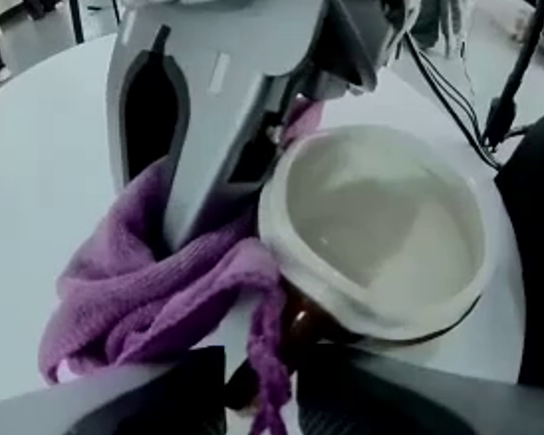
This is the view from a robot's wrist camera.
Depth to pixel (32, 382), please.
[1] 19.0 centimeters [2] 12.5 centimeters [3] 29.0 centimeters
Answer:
2
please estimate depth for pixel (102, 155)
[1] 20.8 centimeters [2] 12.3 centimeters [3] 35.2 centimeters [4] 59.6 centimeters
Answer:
1
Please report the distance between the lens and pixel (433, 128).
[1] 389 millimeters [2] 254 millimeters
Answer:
2
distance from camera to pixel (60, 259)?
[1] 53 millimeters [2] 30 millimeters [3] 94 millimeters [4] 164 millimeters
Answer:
4
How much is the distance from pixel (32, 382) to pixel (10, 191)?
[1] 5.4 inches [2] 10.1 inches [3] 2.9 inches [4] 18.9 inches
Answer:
1
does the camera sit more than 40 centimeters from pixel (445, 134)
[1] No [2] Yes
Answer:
1
